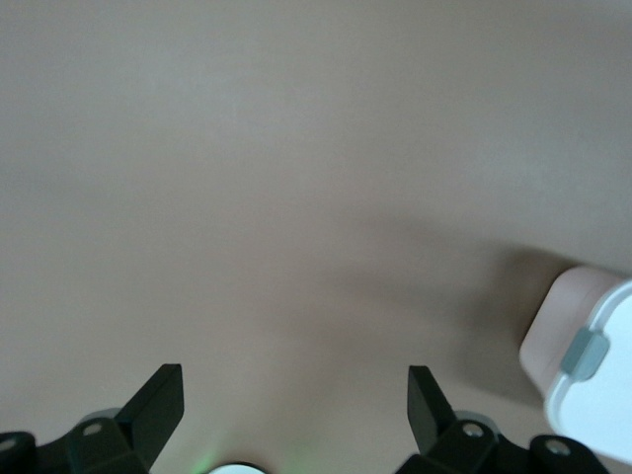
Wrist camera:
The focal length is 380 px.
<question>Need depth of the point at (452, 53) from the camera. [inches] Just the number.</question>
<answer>21.1</answer>
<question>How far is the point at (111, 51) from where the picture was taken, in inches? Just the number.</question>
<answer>21.4</answer>
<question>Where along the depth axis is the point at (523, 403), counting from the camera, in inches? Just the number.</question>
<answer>25.6</answer>
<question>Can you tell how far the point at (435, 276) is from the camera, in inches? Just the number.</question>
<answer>23.9</answer>
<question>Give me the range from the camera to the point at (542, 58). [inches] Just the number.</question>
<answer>21.0</answer>
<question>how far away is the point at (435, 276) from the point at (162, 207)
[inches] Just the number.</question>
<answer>17.4</answer>
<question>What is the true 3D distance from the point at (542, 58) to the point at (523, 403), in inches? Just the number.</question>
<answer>21.6</answer>
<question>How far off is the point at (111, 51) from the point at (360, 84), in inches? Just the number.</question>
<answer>14.2</answer>
